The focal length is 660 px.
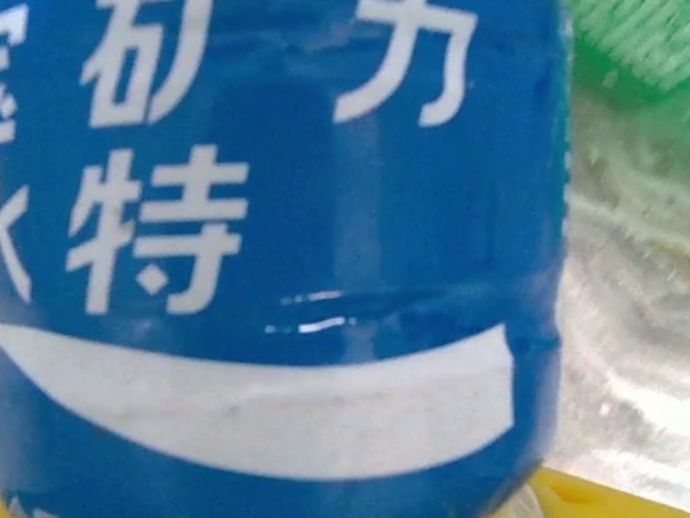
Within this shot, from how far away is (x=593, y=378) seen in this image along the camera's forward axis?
150 millimetres

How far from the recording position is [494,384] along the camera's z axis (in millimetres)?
63

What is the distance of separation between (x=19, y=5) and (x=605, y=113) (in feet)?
0.435

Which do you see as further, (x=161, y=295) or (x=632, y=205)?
(x=632, y=205)

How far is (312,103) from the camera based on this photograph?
0.174 ft

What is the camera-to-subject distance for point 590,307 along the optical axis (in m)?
0.151

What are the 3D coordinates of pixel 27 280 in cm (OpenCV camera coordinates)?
(-2.8, 0.2, 5.5)

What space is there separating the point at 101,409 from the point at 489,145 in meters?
0.042

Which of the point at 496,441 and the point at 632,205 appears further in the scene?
the point at 632,205

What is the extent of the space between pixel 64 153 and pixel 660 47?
9.4 centimetres

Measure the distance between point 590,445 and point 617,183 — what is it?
0.058 m

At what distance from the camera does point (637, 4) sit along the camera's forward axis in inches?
4.08

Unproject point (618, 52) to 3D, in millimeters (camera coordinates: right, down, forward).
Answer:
(44, -33, 111)

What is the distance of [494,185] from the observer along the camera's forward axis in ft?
0.206

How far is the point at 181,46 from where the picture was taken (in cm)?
5.1

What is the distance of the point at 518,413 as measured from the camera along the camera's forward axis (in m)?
0.065

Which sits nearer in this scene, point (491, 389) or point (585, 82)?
point (491, 389)
